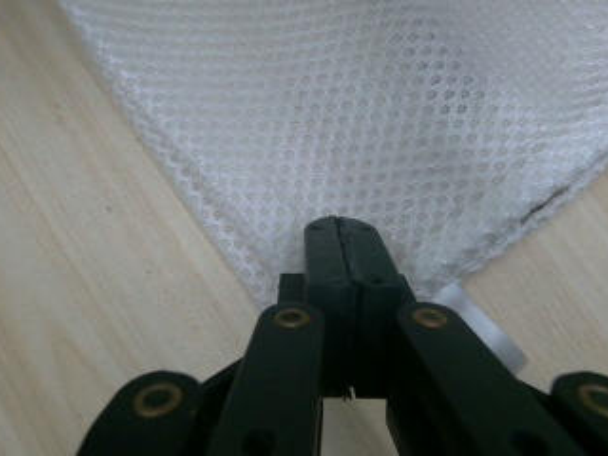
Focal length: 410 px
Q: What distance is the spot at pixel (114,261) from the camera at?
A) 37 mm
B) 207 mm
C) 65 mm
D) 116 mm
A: D) 116 mm
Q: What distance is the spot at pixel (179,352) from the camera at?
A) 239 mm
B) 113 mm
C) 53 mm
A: B) 113 mm
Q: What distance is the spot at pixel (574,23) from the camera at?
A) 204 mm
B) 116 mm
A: B) 116 mm
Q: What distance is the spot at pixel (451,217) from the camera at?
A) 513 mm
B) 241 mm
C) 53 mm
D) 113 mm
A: D) 113 mm
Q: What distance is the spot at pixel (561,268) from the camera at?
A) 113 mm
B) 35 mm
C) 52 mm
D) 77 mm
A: A) 113 mm
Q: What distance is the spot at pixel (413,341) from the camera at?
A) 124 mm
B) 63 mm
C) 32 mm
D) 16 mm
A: B) 63 mm
